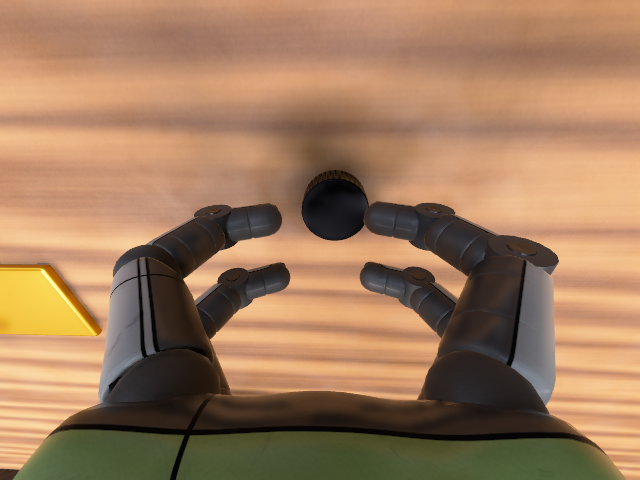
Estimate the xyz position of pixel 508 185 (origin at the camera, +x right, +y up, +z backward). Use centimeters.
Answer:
(12.2, 3.5, -14.7)

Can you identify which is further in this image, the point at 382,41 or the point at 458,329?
the point at 382,41

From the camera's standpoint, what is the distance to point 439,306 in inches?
3.96

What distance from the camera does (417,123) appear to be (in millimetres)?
131

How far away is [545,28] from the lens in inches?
4.27

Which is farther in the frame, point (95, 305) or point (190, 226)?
point (95, 305)

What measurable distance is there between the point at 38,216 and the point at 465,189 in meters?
0.310

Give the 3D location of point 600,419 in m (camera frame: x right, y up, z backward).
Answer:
(0.374, -0.239, -0.303)

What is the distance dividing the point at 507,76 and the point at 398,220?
3.98 inches

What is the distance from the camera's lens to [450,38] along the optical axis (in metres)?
0.111

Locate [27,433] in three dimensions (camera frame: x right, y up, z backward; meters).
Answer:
(-0.522, -0.345, -0.406)

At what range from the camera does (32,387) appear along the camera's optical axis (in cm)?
31.5

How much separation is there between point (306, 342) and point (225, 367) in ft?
0.367

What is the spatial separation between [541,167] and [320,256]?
15.4 cm

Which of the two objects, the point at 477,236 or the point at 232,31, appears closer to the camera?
the point at 477,236

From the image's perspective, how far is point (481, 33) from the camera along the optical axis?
0.361 feet

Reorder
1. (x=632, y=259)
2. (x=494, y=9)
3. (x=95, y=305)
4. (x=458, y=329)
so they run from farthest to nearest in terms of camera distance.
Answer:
(x=95, y=305)
(x=632, y=259)
(x=494, y=9)
(x=458, y=329)

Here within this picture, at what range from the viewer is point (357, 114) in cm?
13.0

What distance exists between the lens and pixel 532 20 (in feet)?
0.351

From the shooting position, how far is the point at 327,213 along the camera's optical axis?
0.461 ft

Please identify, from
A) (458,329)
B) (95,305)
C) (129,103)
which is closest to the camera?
(458,329)

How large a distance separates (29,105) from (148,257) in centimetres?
15.7

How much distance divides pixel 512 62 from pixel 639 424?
0.511 m
